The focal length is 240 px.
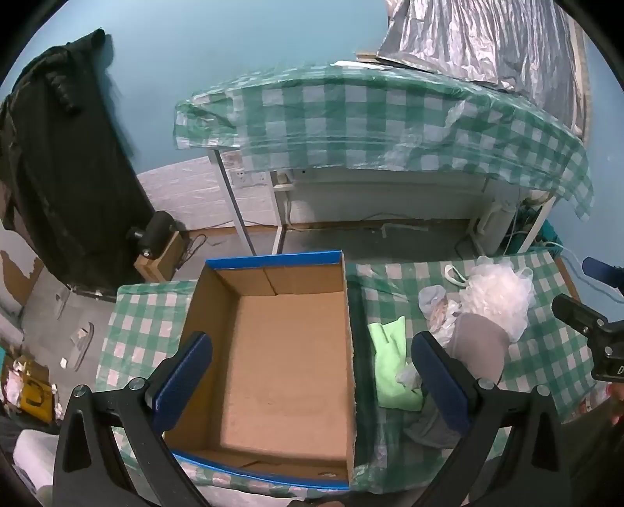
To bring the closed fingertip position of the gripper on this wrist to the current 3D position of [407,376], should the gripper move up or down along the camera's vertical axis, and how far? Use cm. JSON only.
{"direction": "down", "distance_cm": 12.5}

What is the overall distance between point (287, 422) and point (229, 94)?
535 mm

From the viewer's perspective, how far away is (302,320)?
1.301 feet

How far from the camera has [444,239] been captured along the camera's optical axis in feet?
3.144

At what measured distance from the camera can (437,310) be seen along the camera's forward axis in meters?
0.320

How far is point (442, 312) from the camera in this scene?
30.9cm

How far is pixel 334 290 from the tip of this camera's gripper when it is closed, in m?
0.289

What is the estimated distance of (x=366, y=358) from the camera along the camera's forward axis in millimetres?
336

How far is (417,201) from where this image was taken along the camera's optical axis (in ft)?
3.018

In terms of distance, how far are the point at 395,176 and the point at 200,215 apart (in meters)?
0.880

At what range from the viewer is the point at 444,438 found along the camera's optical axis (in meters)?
0.238

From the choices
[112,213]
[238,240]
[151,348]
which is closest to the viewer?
[151,348]

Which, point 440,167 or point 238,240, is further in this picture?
point 238,240

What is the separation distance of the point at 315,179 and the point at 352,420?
2.703 feet

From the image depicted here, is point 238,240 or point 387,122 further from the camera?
point 238,240

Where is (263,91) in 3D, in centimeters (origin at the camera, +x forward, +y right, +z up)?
(31.9, -7.9, 28.5)

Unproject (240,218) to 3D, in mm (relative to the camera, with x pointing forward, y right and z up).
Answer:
(594, -182, 114)

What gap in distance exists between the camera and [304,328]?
1.271 ft

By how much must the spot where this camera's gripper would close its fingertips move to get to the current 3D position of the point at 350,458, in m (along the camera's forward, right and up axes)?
(0.055, 0.041, -0.168)

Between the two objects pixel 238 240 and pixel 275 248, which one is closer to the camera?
pixel 275 248

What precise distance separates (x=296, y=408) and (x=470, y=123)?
0.556 m

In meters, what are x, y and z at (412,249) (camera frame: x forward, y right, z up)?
(0.946, 0.431, 0.055)

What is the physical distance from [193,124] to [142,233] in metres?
0.758

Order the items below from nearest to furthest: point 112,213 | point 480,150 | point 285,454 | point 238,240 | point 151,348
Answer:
point 285,454 < point 480,150 < point 151,348 < point 112,213 < point 238,240

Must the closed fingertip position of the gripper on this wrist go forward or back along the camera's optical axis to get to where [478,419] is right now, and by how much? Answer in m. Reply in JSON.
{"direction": "back", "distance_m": 0.085}

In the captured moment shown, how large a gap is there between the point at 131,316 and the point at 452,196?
1.181 metres

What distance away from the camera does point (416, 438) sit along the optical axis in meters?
0.247
